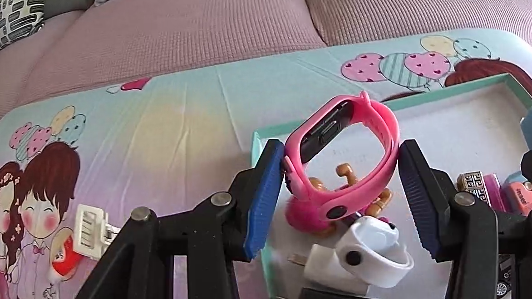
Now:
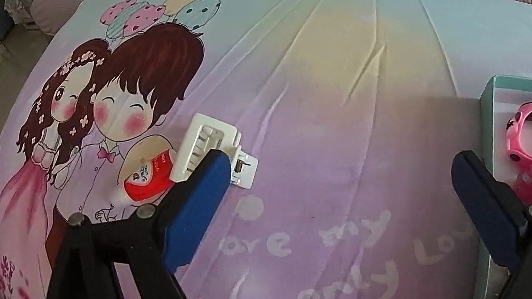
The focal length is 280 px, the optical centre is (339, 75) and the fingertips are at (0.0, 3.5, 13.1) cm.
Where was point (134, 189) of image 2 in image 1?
[59, 266]
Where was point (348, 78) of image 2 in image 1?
[167, 158]
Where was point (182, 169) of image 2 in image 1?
[78, 244]
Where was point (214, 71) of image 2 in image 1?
[88, 173]
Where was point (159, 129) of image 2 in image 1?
[65, 222]
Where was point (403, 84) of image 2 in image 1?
[204, 153]
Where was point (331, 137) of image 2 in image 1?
[162, 203]
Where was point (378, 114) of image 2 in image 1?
[187, 181]
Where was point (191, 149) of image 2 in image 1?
[80, 229]
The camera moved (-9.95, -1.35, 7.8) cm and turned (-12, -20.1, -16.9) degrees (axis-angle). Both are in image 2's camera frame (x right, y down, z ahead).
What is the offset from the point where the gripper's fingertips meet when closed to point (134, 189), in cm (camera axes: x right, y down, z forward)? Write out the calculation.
In image 1: (59, 266)
Lens distortion: too large to triangulate
Depth: about 15.2 cm
Right of the camera: about -15.0 cm
Down from the camera: about 8.3 cm
Offset = (right, down, depth) - fingertips = (-15.0, 8.3, 15.2) - (0.0, 3.5, 13.1) = (-15.0, 4.8, 2.1) cm
Is that point where the fingertips would close? no
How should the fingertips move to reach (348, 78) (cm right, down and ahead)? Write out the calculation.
In image 1: (167, 158)
Lens distortion: too large to triangulate
Depth: about 21.8 cm
Right of the camera = (x - centre x) * depth / focal length = (348 - 339) * 21.8 / 280 = 0.7 cm
Down from the camera = (y - centre y) * depth / focal length = (78 - 75) * 21.8 / 280 = 0.2 cm
Offset = (right, down, depth) - fingertips = (0.7, 0.2, 21.8) - (0.0, 3.5, 13.1) = (0.7, -3.3, 8.7) cm
Is that point where the fingertips would close? no
